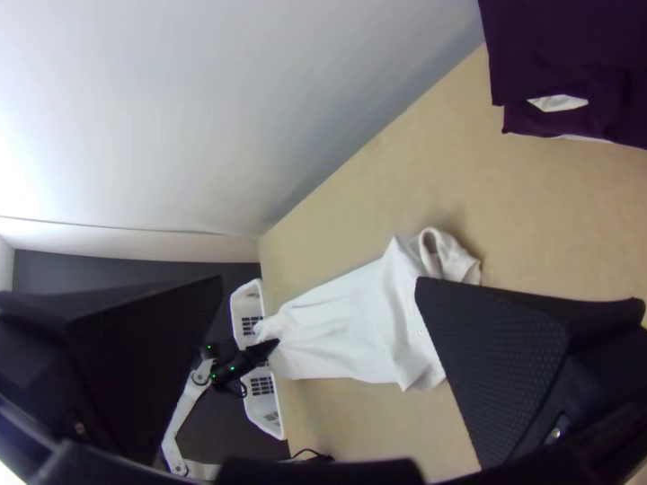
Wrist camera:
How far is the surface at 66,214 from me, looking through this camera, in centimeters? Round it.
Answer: 88 centimeters
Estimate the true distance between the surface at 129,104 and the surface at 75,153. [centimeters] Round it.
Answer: 26 centimeters
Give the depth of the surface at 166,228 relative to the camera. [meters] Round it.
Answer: 1.16 meters
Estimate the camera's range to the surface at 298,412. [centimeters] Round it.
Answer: 77 centimeters
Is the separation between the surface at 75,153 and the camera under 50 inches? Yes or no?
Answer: yes
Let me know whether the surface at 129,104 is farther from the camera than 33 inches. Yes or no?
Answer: no
